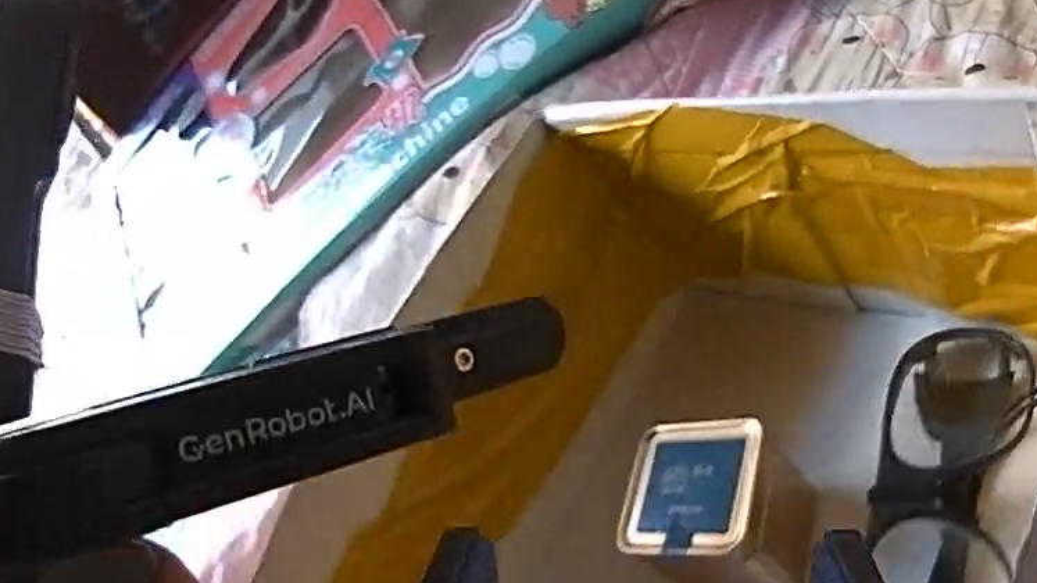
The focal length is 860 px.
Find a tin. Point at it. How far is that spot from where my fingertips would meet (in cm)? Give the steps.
Where the fingertips would meet: at (650, 565), depth ~ 12.9 cm
Tin: at (704, 507), depth ~ 26.9 cm
Forward = object depth - fingertip depth = 26.9 - 12.9 = 14.0 cm
Right of the fingertips ~ 1.8 cm
Down from the fingertips ~ 2.0 cm
Total distance = sqrt(forward**2 + right**2 + down**2) = sqrt(14.0**2 + 1.8**2 + 2.0**2) = 14.3 cm
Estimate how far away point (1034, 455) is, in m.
0.265
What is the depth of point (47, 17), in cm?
11.7
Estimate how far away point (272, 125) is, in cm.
58.6
